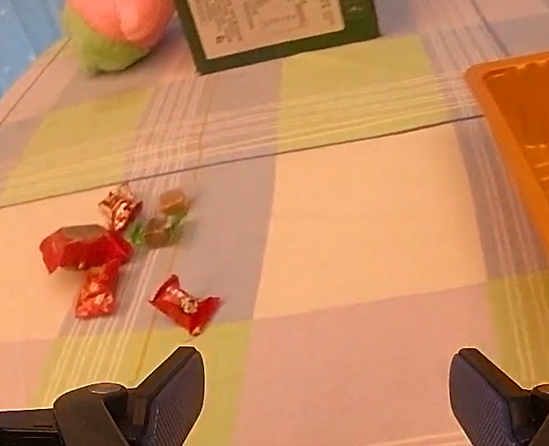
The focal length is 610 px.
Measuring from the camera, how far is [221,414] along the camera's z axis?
0.34 m

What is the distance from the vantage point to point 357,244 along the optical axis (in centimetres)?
41.6

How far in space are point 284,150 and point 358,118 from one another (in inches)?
2.81

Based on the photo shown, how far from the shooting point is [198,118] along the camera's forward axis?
0.59 metres

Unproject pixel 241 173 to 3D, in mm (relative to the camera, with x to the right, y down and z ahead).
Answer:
(-27, -41, 513)

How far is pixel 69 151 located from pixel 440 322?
1.438 ft

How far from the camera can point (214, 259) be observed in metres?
0.44

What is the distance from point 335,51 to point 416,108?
153 mm

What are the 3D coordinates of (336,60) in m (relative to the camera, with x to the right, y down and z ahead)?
(0.062, -0.166, 0.617)

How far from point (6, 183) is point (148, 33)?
23.4cm

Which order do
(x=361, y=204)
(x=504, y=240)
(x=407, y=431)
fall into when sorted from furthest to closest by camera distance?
(x=361, y=204) → (x=504, y=240) → (x=407, y=431)

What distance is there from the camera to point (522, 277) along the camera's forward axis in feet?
1.16

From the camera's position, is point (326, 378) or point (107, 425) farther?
point (326, 378)

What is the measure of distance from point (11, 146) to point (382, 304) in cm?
50.9

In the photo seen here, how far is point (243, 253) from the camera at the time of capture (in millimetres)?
440

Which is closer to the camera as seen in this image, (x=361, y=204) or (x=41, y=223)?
(x=361, y=204)

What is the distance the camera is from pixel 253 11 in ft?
2.04

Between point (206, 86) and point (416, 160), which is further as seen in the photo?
point (206, 86)

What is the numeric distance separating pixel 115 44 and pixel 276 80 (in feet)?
0.74

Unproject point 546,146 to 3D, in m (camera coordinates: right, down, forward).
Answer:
(0.203, -0.058, 0.430)

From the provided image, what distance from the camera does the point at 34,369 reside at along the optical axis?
1.339 ft

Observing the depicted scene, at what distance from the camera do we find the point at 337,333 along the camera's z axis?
364 millimetres

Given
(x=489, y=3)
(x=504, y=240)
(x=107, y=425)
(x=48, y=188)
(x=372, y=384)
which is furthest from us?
(x=489, y=3)
